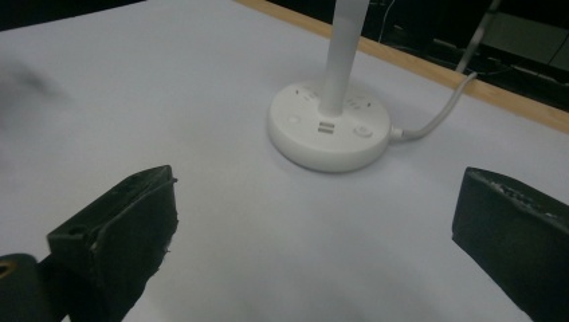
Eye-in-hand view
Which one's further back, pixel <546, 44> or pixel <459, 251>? Pixel <546, 44>.
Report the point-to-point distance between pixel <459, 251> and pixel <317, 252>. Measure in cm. 10.8 cm.
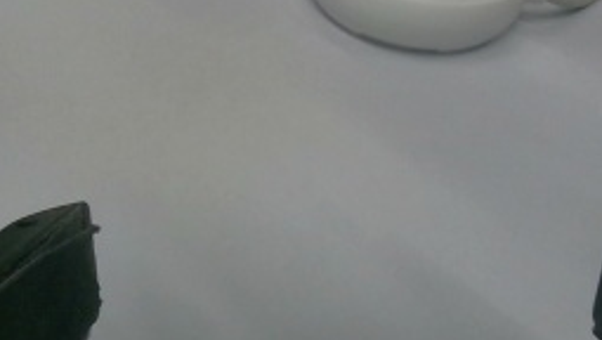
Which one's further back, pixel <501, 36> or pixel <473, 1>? Pixel <501, 36>.
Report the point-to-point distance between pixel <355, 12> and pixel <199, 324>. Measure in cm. 16.9 cm.
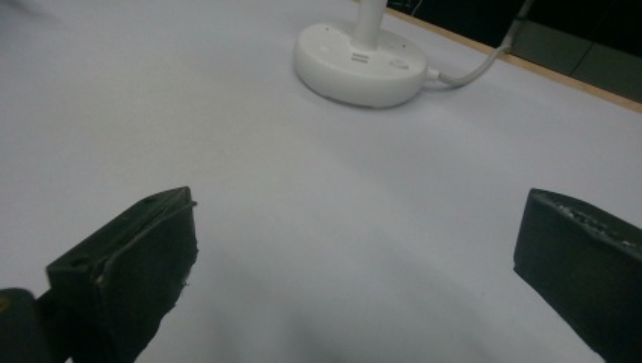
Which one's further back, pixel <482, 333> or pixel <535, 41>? Pixel <535, 41>.
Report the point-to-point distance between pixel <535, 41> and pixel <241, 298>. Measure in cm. 177.9 cm.
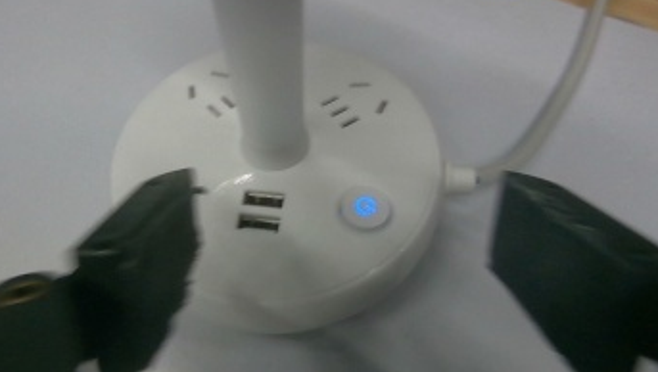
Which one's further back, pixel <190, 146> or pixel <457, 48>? Pixel <457, 48>.
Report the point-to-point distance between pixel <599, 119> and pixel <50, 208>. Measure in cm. 24.3 cm.
